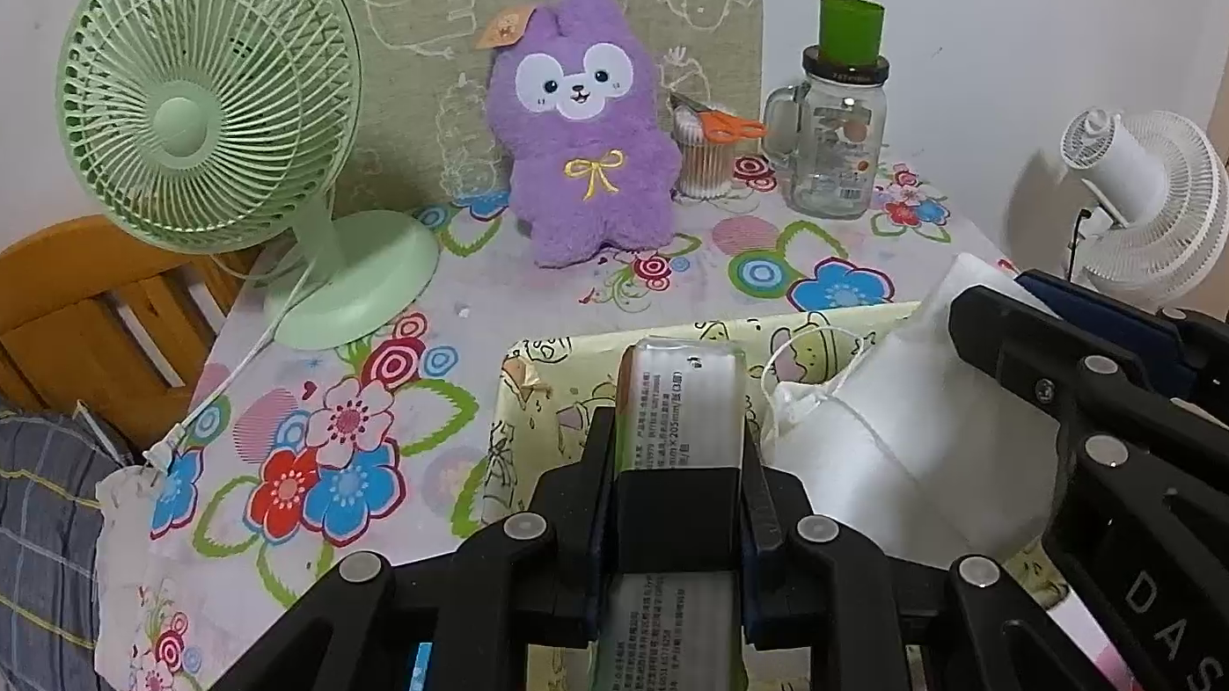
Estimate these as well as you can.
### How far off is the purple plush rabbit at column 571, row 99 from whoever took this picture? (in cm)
around 37.7 centimeters

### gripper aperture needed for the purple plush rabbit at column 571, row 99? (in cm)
around 11.7 centimeters

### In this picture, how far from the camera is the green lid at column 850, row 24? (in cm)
around 35.5 centimeters

